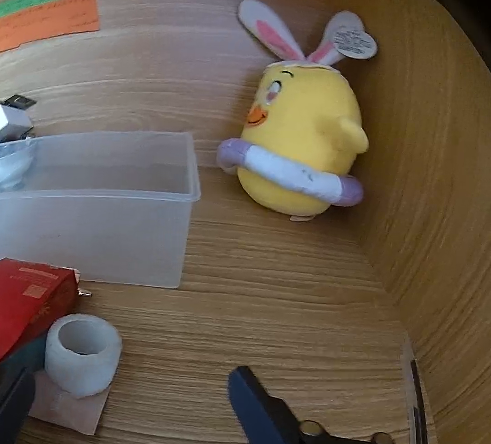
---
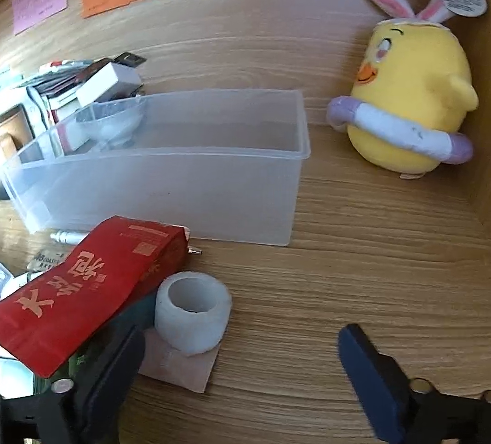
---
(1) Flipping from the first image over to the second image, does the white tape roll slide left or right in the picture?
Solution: Right.
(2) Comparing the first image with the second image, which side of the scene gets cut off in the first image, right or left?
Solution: Left.
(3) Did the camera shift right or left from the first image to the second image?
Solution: Left.
